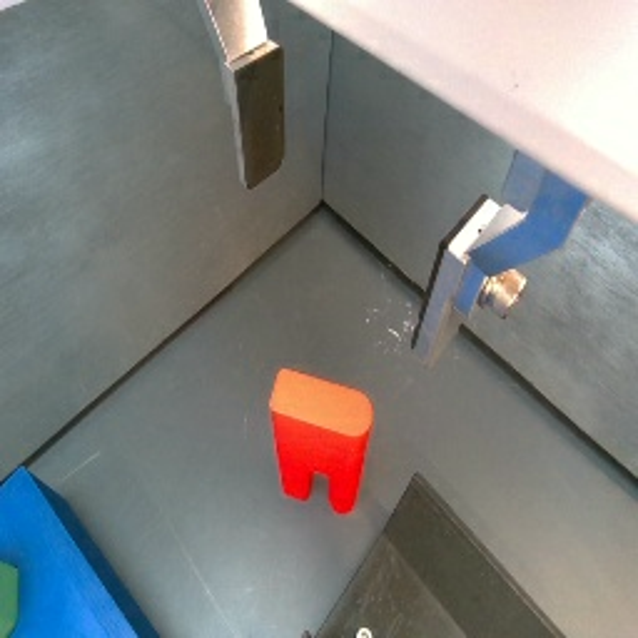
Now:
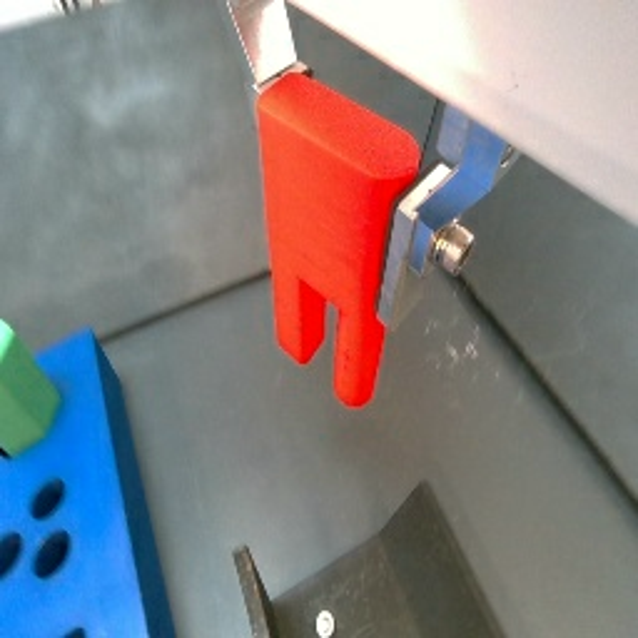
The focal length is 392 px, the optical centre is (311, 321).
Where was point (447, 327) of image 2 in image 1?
[383, 310]
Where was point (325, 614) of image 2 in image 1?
[362, 630]
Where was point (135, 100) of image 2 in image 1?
out of view
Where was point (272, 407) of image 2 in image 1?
[249, 455]
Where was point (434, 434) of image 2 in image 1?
[400, 417]
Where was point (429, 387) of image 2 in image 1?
[384, 374]
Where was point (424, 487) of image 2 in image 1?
[417, 478]
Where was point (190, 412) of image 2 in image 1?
[164, 498]
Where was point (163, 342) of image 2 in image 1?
[104, 434]
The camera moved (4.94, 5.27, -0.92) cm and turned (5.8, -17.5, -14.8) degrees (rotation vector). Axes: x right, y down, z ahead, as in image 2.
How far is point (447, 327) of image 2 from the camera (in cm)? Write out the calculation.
In image 1: (383, 310)
Lens distortion: small
Without the rotation = (383, 310) rotated by (-5.8, 17.5, 14.8) degrees = (513, 388)
Parallax in x = 513 - 447 = 66 px
Pixels from centre = 513 - 311 = 202 px
Depth = (focal length * move right - pixels from centre * move ahead) / parallax = (392 * 4.94 - 202 * (-0.92)) / 66 = (1936.48 - (-185.84)) / 66 = 2122.32 / 66 = 32.2 cm
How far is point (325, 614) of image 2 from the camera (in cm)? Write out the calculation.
In image 1: (362, 630)
Lens distortion: small, but non-square pixels can throw off triangulation
Depth by eye: about 21.2 cm
